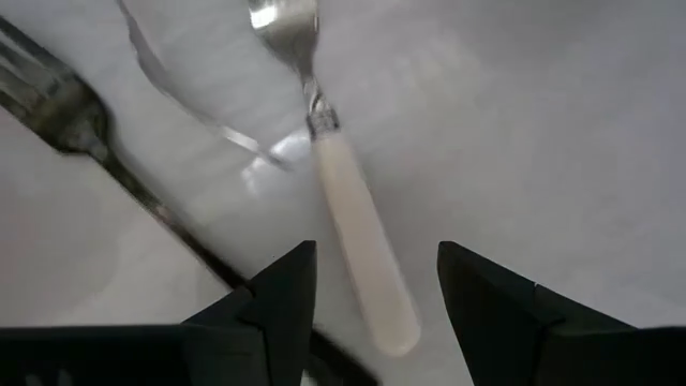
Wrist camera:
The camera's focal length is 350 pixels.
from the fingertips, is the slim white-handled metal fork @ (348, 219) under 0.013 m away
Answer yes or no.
no
